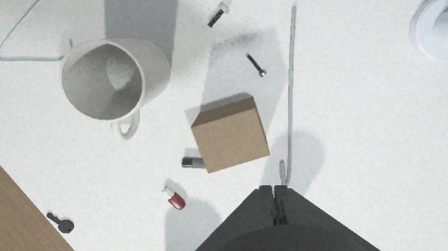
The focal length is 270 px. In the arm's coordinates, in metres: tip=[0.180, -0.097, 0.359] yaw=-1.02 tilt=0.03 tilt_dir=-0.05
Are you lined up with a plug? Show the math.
Plug: pixel (174, 198)
Where the gripper would land: (254, 89)
Offset right in the image ≈ -0.122 m
Offset up in the image ≈ -0.162 m
Image right, in the arm's axes = (cos(yaw), sin(yaw)) = (cos(-1.02), sin(-1.02)) = (0.523, -0.852)
Image up, in the arm's axes = (-sin(yaw), cos(yaw)) = (0.852, 0.523)
Move = offset right · image right + offset up · image up = -0.122 · (0.523, -0.852) + (-0.162) · (0.852, 0.523) = (-0.202, 0.019) m
Goal = tip + move = (0.180, -0.097) + (-0.202, 0.019) = (-0.022, -0.078) m
Distance to move = √((-0.202)² + 0.019²) = 0.203 m
Lined up (within 0.02 m)? 0.203 ≥ 0.02, so no
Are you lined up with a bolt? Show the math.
Bolt: pixel (256, 66)
Where the gripper would land: (254, 89)
Offset right in the image ≈ 0.003 m
Offset up in the image ≈ 0.034 m
Image right, in the arm's axes = (cos(yaw), sin(yaw)) = (cos(-1.02), sin(-1.02)) = (0.523, -0.852)
Image up, in the arm's axes = (-sin(yaw), cos(yaw)) = (0.852, 0.523)
Move = offset right · image right + offset up · image up = 0.003 · (0.523, -0.852) + 0.034 · (0.852, 0.523) = (0.031, 0.015) m
Goal = tip + move = (0.180, -0.097) + (0.031, 0.015) = (0.211, -0.082) m
Distance to move = √(0.031² + 0.015²) = 0.034 m
Lined up (within 0.02 m)? 0.034 ≥ 0.02, so no
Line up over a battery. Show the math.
Battery: pixel (193, 162)
Where the gripper would land: (254, 89)
Offset right in the image ≈ -0.090 m
Offset up in the image ≈ -0.105 m
Image right, in the arm's axes = (cos(yaw), sin(yaw)) = (cos(-1.02), sin(-1.02)) = (0.523, -0.852)
Image up, in the arm's axes = (-sin(yaw), cos(yaw)) = (0.852, 0.523)
Move = offset right · image right + offset up · image up = -0.090 · (0.523, -0.852) + (-0.105) · (0.852, 0.523) = (-0.137, 0.022) m
Goal = tip + move = (0.180, -0.097) + (-0.137, 0.022) = (0.043, -0.075) m
Distance to move = √((-0.137)² + 0.022²) = 0.139 m
Lined up to begin with (within 0.02 m)? 0.139 ≥ 0.02, so no
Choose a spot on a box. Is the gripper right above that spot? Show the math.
Box: pixel (229, 134)
Where the gripper would land: (254, 89)
Offset right in the image ≈ -0.033 m
Offset up in the image ≈ -0.044 m
Image right, in the arm's axes = (cos(yaw), sin(yaw)) = (cos(-1.02), sin(-1.02)) = (0.523, -0.852)
Image up, in the arm's axes = (-sin(yaw), cos(yaw)) = (0.852, 0.523)
Move = offset right · image right + offset up · image up = -0.033 · (0.523, -0.852) + (-0.044) · (0.852, 0.523) = (-0.055, 0.005) m
Goal = tip + move = (0.180, -0.097) + (-0.055, 0.005) = (0.125, -0.092) m
Distance to move = √((-0.055)² + 0.005²) = 0.055 m
Lined up (within 0.02 m)? 0.055 ≥ 0.02, so no
